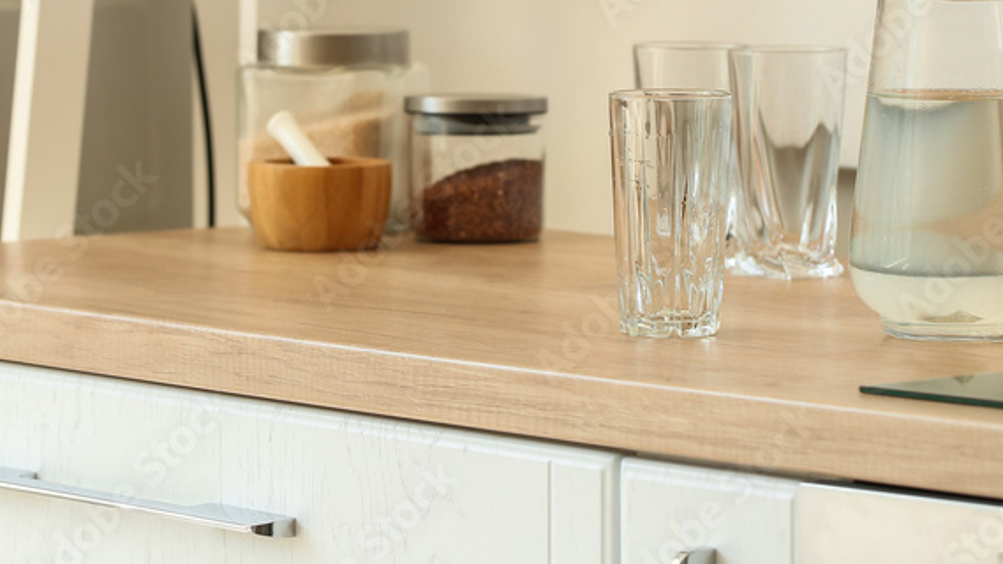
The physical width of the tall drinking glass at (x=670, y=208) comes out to 0.07 metres.
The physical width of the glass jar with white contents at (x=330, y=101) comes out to 0.12 metres.
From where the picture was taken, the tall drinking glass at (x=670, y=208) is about 1.78 metres away.
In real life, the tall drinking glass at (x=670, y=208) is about 0.14 metres long.
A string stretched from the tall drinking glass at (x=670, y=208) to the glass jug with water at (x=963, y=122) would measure 0.18 metres.
